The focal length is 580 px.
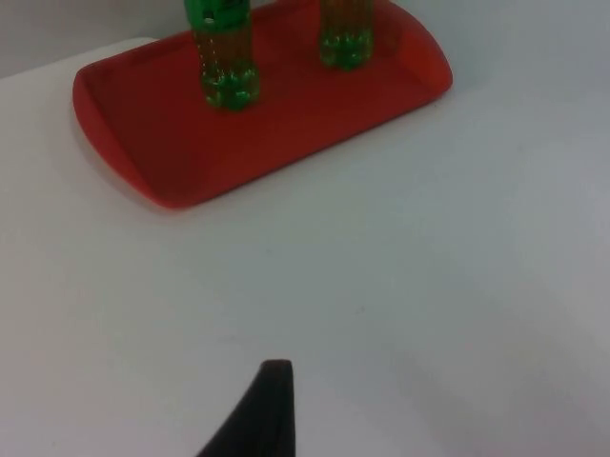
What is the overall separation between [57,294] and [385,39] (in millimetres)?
458

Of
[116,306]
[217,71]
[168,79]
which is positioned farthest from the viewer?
[168,79]

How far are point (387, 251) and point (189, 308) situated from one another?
0.170 metres

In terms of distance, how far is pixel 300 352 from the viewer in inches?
17.09

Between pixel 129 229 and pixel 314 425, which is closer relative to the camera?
pixel 314 425

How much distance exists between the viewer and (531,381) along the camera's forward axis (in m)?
0.418

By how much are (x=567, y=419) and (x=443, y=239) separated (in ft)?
0.559

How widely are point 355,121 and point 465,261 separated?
0.648 ft

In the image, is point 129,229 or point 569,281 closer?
point 569,281

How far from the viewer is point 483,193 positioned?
53.8 centimetres

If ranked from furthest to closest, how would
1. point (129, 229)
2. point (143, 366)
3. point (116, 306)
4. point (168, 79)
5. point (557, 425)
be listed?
point (168, 79) > point (129, 229) > point (116, 306) > point (143, 366) > point (557, 425)

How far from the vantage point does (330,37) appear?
0.641 meters

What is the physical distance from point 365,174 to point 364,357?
0.639ft

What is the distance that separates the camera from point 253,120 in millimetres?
603

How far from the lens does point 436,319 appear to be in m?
0.452

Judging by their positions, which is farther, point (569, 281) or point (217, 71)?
point (217, 71)

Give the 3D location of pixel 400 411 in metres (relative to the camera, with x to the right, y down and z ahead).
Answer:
(0.063, 0.119, 0.405)

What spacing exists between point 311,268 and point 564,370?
204 mm

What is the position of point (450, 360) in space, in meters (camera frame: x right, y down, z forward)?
(0.103, 0.089, 0.429)

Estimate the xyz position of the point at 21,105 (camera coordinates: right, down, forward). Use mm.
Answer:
(-307, -143, 630)

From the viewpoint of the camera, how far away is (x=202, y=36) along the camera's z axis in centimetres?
55.1

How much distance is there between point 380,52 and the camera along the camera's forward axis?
0.679 m

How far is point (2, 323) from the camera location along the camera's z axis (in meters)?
0.454
